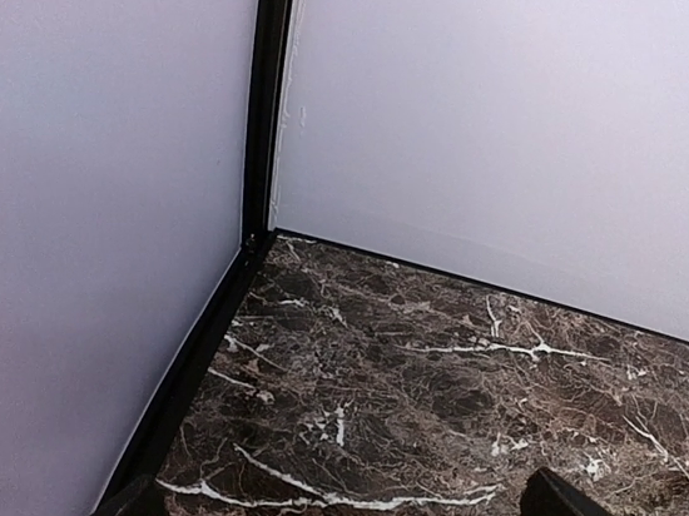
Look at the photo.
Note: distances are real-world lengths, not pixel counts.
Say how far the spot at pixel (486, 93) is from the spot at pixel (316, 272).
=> Somewhere around 288 mm.
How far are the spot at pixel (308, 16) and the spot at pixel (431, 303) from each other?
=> Close to 360 mm.
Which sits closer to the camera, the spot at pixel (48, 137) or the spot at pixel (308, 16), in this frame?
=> The spot at pixel (48, 137), I think.
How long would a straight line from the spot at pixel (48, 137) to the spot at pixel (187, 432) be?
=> Best guess: 255 mm.
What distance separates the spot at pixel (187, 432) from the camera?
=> It's 323 mm away.
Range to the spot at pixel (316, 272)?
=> About 511 mm.
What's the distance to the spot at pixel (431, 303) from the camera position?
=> Roughly 501 mm.
